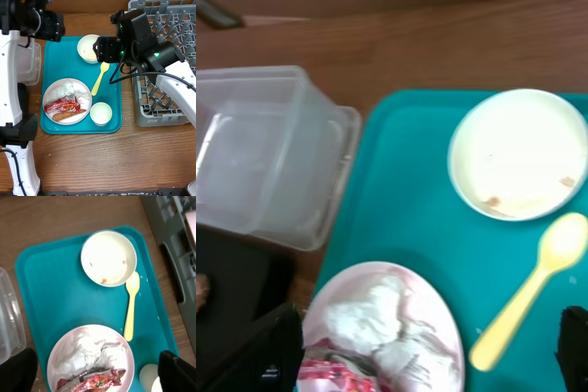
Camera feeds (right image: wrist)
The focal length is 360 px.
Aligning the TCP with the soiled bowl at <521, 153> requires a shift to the right.
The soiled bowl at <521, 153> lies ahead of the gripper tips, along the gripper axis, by 10 inches.
